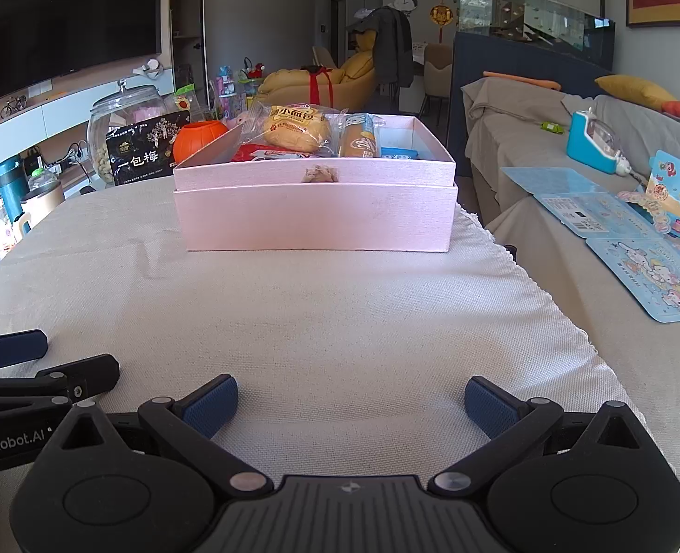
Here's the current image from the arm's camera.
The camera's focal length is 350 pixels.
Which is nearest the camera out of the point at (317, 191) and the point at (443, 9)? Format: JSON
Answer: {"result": "point at (317, 191)"}
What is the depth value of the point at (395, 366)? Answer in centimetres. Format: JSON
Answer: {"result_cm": 15.7}
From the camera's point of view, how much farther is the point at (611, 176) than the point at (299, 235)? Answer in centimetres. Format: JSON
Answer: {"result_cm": 50.6}
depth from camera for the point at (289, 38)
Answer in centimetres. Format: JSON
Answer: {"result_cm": 393.6}
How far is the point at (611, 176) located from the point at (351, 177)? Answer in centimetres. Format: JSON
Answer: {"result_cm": 96.4}
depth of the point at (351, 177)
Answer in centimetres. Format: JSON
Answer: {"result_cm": 21.5}
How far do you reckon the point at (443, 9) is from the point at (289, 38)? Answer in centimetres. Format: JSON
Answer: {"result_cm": 236.8}
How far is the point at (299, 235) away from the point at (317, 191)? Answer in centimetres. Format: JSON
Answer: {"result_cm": 3.5}
